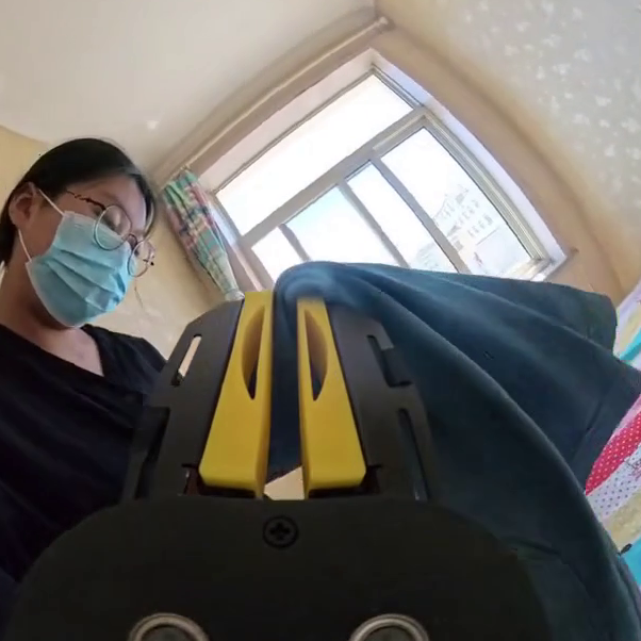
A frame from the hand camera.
* **true distance pixel (236,443) to pixel (163,344) (m):** 1.60
* **estimated depth of pixel (220,109) (m):** 1.78
* **pixel (163,344) observed depth (m):** 1.44
